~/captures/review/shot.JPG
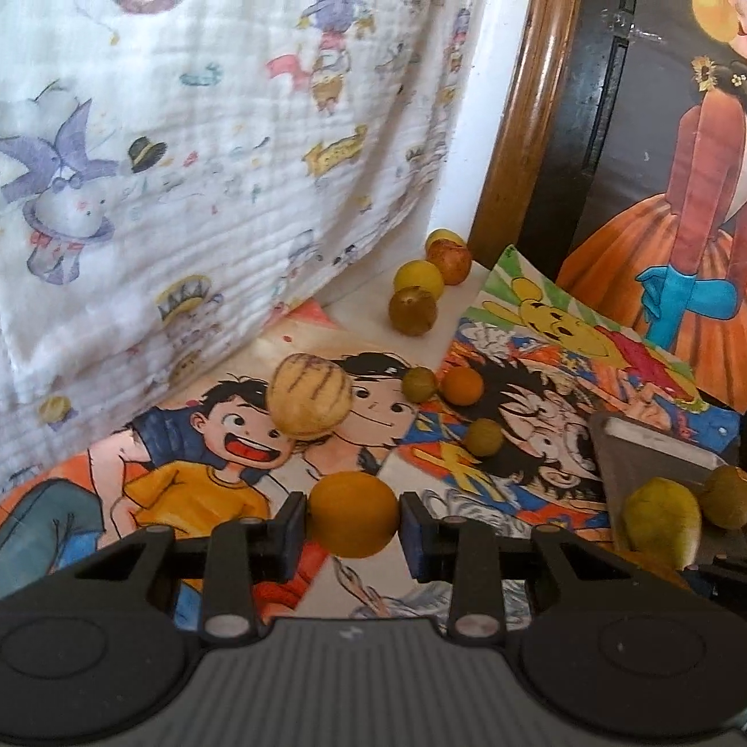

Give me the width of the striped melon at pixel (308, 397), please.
48mm
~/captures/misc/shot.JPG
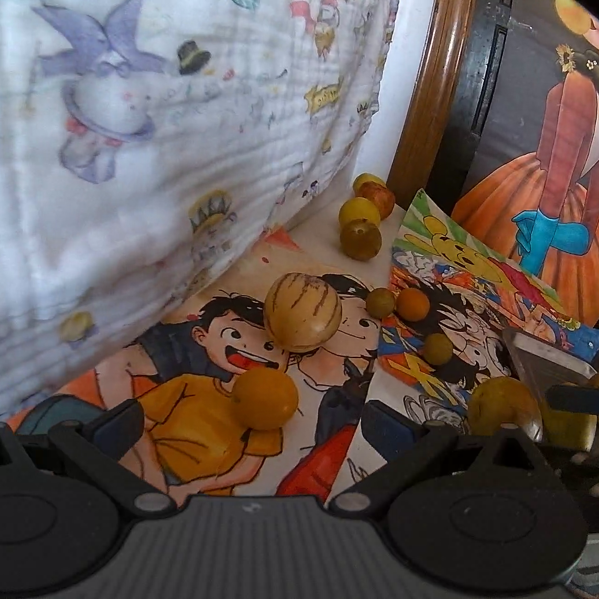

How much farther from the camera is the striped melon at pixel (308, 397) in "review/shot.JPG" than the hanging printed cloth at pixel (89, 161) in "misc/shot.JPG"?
151mm
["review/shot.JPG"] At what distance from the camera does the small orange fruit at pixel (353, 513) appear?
130mm
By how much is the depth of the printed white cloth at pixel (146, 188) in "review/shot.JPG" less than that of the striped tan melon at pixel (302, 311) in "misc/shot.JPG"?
66mm
